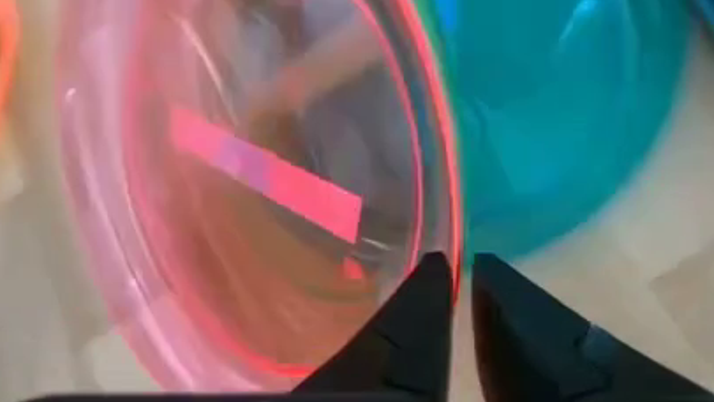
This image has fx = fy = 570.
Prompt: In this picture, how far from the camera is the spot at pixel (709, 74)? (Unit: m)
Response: Depth: 0.172 metres.

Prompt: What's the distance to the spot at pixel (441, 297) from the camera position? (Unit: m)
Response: The depth is 0.085 metres.

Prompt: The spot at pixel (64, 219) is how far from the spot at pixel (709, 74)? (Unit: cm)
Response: roughly 25.5 centimetres

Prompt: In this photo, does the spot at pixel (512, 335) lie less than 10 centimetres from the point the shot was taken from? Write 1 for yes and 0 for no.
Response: 1

